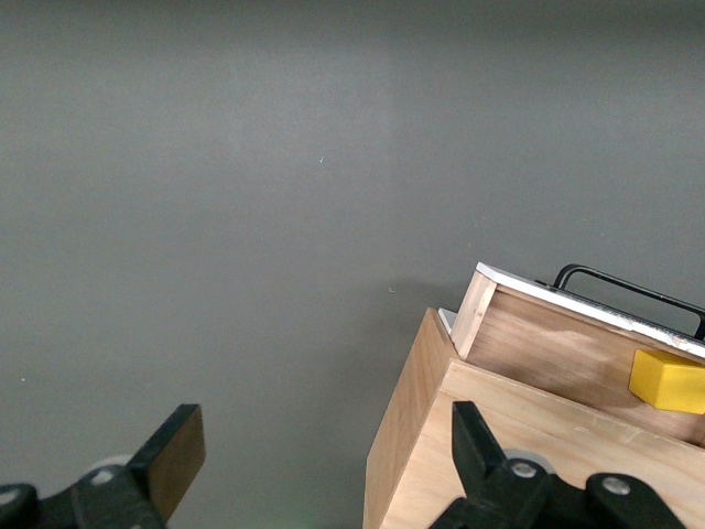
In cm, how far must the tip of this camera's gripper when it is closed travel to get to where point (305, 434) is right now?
52.5

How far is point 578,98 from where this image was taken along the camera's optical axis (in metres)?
0.548

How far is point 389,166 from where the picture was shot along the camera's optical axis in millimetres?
577

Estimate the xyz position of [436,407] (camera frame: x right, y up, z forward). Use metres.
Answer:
(0.077, -0.131, 0.405)

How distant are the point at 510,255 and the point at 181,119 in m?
0.490

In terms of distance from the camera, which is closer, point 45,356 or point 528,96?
point 528,96

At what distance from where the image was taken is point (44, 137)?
1.969 ft

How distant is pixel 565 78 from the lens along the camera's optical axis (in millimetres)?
545

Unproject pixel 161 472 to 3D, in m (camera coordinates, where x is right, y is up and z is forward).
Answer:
(-0.055, -0.057, 0.119)

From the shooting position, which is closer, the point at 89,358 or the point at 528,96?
the point at 528,96

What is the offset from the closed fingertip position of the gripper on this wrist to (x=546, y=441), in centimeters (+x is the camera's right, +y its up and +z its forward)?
(19.1, -10.1, 23.7)

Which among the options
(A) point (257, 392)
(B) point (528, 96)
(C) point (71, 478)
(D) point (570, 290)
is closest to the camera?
(B) point (528, 96)

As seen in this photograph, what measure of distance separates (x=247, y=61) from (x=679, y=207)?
607 millimetres

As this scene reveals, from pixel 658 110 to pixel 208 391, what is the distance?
2.408ft

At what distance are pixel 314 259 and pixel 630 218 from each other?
432 millimetres

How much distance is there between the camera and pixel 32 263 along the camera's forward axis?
2.074ft

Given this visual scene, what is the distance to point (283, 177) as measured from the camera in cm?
58.8

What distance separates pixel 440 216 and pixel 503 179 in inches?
3.85

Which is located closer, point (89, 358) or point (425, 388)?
point (425, 388)

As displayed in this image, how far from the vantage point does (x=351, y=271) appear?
1.982 ft

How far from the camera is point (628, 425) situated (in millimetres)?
393

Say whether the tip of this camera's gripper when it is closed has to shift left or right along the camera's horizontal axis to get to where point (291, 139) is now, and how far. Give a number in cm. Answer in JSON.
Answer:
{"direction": "left", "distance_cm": 7.7}

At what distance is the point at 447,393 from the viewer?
0.402 m

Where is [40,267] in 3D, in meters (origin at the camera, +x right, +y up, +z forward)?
(-0.472, 0.003, 0.632)

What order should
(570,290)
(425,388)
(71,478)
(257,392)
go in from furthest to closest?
(71,478) → (257,392) → (570,290) → (425,388)

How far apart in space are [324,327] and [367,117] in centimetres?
29.8

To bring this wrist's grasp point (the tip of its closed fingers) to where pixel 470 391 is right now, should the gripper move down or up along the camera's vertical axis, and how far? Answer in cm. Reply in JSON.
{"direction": "down", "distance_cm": 5.3}
